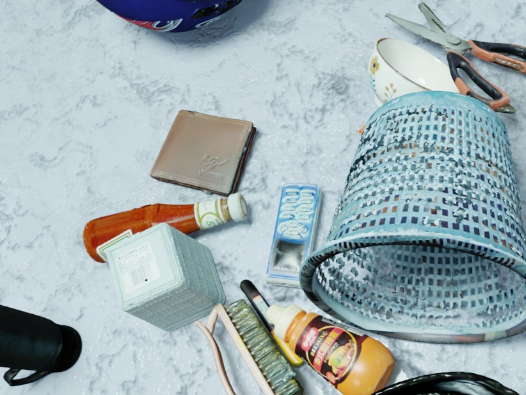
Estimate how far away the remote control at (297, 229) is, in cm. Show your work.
Edge pixels: (303, 183), (285, 286)
Real size across the line of sight: about 12.4 cm
Apparent size = sqrt((303 - 285)^2 + (286 - 183)^2) = 105 px
Focal length: about 590 px
Distance = focal length * real size / apparent size = 590 * 12.4 / 105 = 69.7 cm
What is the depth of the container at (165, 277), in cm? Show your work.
Edge pixels: (117, 298), (213, 257)
Real size across the line of sight: about 11.9 cm
Apparent size = sqrt((213 - 117)^2 + (298 - 257)^2) = 104 px
Distance = focal length * real size / apparent size = 590 * 11.9 / 104 = 67.5 cm
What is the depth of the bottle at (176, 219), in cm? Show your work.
Edge pixels: (83, 244), (243, 196)
Real size across the line of sight: about 20.7 cm
Apparent size = sqrt((243 - 83)^2 + (244 - 196)^2) = 167 px
Distance = focal length * real size / apparent size = 590 * 20.7 / 167 = 73.1 cm
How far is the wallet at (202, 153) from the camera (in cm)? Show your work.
Edge pixels: (162, 144), (245, 164)
Real size across the line of sight: about 11.1 cm
Apparent size = sqrt((245 - 162)^2 + (164 - 144)^2) = 85 px
Distance = focal length * real size / apparent size = 590 * 11.1 / 85 = 77.0 cm
